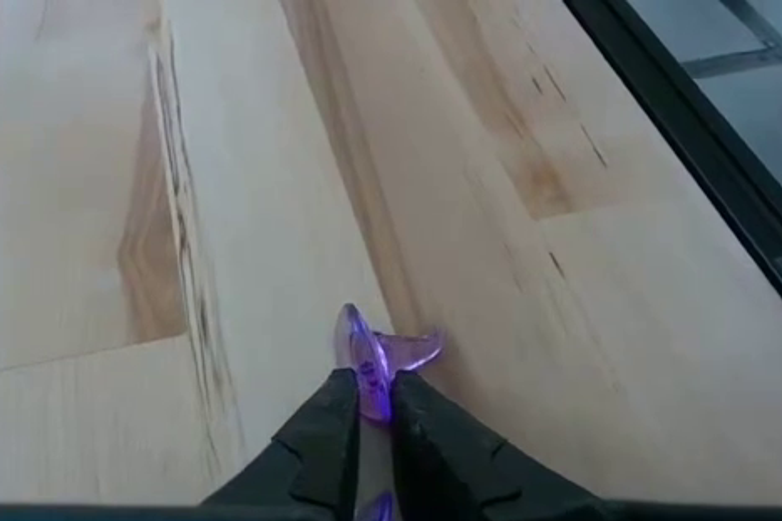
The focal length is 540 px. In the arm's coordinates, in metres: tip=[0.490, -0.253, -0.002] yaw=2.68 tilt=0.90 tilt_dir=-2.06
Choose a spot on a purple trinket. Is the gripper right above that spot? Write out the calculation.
Purple trinket: at (379, 355)
Going straight down, the gripper lands at: (378, 402)
Offset right in the picture ≈ 0.000 m
Offset up in the picture ≈ 0.010 m
Picture right, in the arm's axes = (cos(yaw), sin(yaw)) = (cos(2.68), sin(2.68)) = (-0.895, 0.445)
Picture up, in the arm's axes = (-sin(yaw), cos(yaw)) = (-0.445, -0.895)
Move = offset right × picture right + offset up × picture up = 0.000 × (-0.895, 0.445) + 0.010 × (-0.445, -0.895) = (-0.004, -0.009) m
New position = tip + move = (0.490, -0.253) + (-0.004, -0.009) = (0.486, -0.262) m
Length of the move = √((-0.004)² + (-0.009)²) = 0.010 m
Lined up (within 0.02 m)? 0.010 < 0.02, so yes
